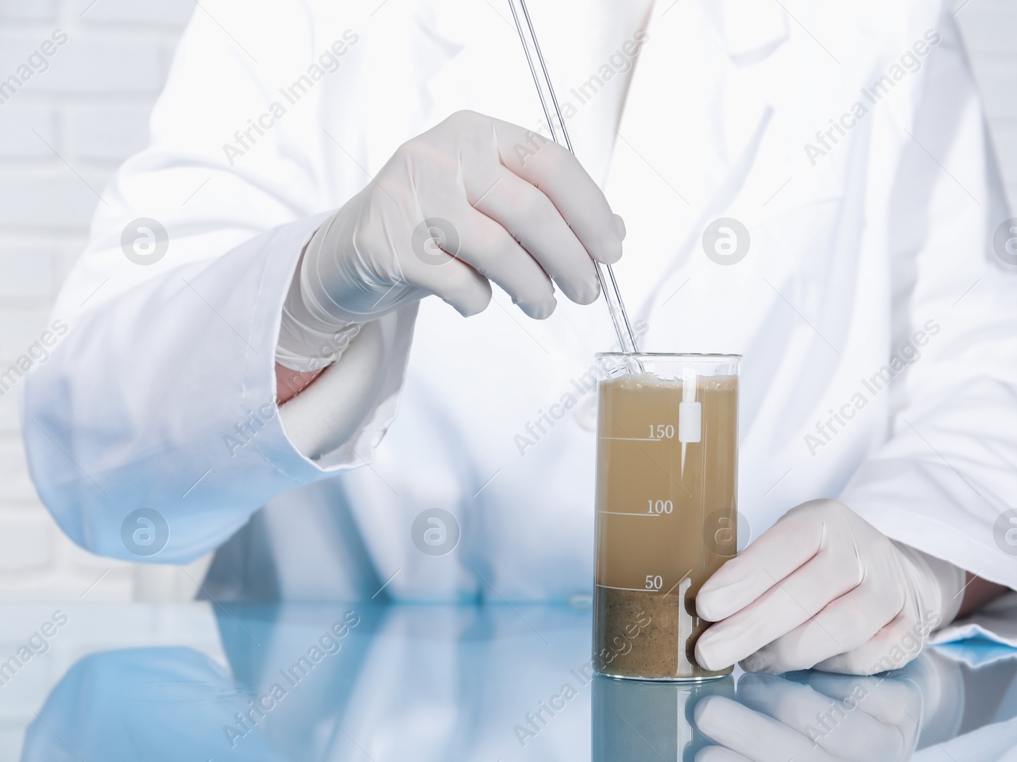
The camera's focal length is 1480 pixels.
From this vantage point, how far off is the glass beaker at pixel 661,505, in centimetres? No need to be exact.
52
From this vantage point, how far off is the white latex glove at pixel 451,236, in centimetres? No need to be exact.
56
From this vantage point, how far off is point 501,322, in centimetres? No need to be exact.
74
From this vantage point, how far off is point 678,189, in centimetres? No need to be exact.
76
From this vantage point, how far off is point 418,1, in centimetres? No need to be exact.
76
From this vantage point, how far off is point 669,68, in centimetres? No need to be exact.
76
